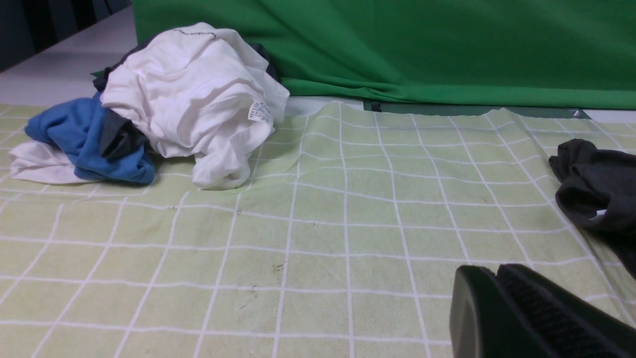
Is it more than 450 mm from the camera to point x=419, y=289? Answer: no
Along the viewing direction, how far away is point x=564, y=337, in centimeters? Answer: I'd say 8.4 cm.
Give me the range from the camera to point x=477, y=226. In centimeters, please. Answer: I'd say 39.0 cm.
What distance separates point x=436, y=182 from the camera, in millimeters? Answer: Estimated at 447 mm.
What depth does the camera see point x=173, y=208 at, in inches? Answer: Somewhere near 15.6 in.
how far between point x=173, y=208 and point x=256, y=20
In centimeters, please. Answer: 30.6 cm
